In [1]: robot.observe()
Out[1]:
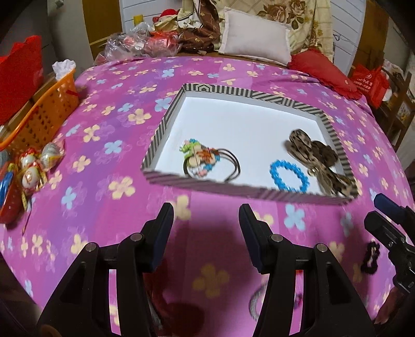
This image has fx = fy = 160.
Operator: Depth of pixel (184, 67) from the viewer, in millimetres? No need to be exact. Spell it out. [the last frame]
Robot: Four hundred fifty millimetres.
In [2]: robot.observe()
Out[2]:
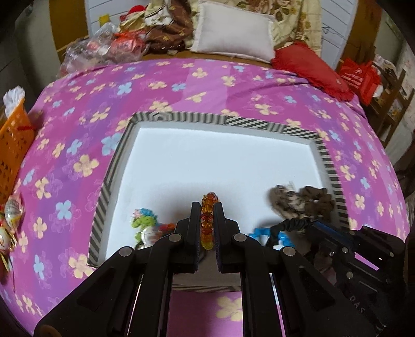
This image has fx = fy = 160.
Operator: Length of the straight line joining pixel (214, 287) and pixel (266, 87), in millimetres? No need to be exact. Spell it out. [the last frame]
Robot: Four hundred thirty-three millimetres.
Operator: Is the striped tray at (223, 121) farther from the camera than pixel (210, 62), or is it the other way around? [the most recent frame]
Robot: Pixel (210, 62).
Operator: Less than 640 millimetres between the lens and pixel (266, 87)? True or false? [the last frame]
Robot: True.
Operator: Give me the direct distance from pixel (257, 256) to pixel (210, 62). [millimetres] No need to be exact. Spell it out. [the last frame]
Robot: Five hundred thirty-two millimetres.
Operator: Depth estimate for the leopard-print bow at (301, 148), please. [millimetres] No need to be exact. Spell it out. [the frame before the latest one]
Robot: Two hundred twenty-seven millimetres.
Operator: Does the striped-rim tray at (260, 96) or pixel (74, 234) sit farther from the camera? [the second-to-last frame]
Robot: The striped-rim tray at (260, 96).
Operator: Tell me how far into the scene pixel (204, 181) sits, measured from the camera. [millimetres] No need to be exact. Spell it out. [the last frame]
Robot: Two hundred twelve millimetres.
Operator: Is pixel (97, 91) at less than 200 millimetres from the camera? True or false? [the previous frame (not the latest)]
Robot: False.
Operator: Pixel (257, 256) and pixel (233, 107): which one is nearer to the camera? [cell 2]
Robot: Pixel (257, 256).
